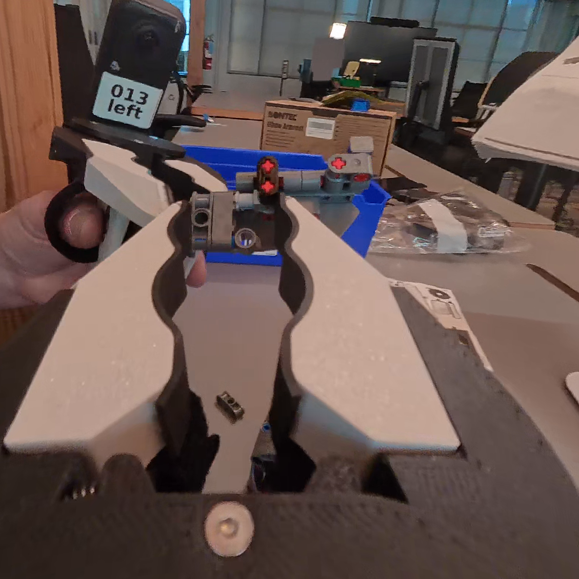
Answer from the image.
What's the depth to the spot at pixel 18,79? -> About 0.471 metres.
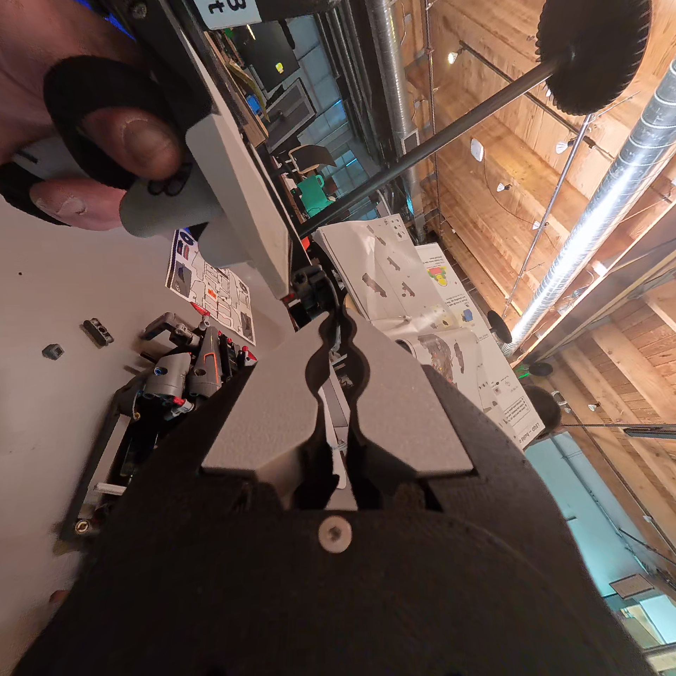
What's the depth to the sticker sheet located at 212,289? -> About 0.429 metres.
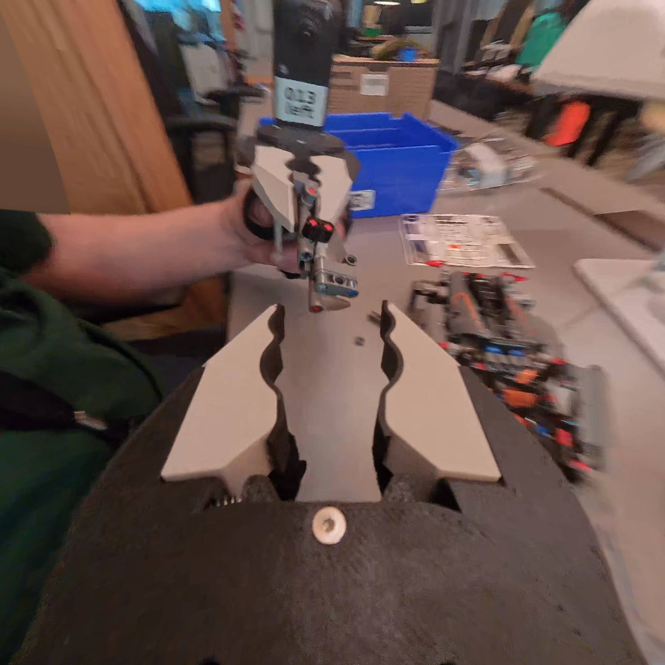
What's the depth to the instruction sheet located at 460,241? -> About 0.414 metres.
